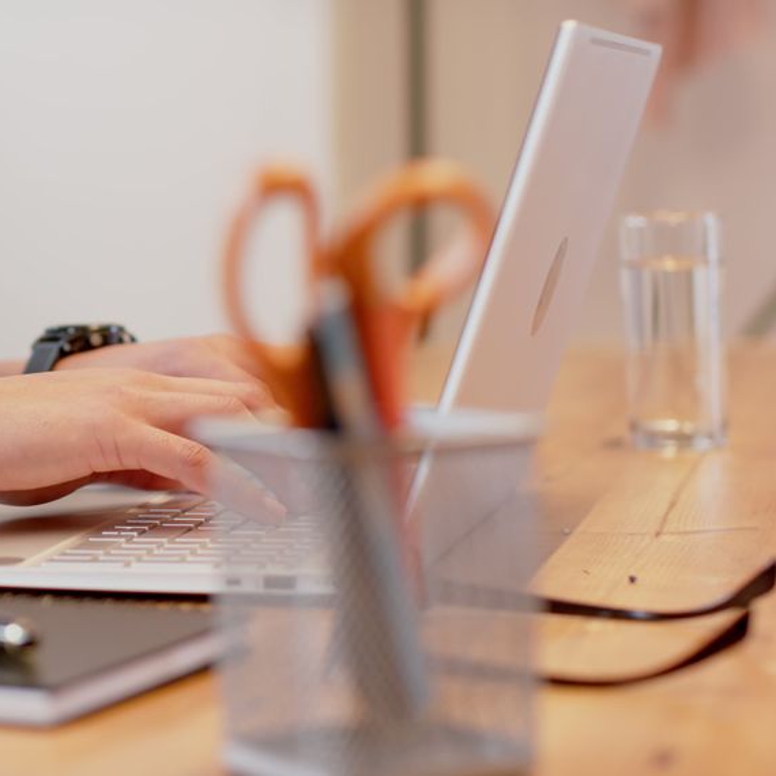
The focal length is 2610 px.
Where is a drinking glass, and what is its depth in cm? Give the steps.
Location: (674, 330)
Edge pixels: (667, 211), (680, 447)
Apparent span = sqrt((680 - 667)**2 + (447 - 211)**2) = 236 px
Real span ~ 11.4 cm
Distance from the camera = focal length * real span / apparent span = 2610 * 11.4 / 236 = 126.1 cm
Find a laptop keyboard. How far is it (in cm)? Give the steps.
Location: (185, 541)
Edge pixels: (33, 565), (315, 538)
Apparent span = sqrt((315 - 33)**2 + (565 - 538)**2) = 283 px
Real span ~ 10.2 cm
Distance from the camera = focal length * real span / apparent span = 2610 * 10.2 / 283 = 94.1 cm
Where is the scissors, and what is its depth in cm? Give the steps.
Location: (361, 278)
Edge pixels: (267, 381), (460, 169)
Apparent span = sqrt((460 - 267)**2 + (381 - 169)**2) = 287 px
Real span ~ 7.5 cm
Distance from the camera = focal length * real span / apparent span = 2610 * 7.5 / 287 = 68.2 cm
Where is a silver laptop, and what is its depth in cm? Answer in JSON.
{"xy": [477, 369], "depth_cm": 90.3}
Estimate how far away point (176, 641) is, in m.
0.802
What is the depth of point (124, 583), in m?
0.886
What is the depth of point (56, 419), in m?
0.983
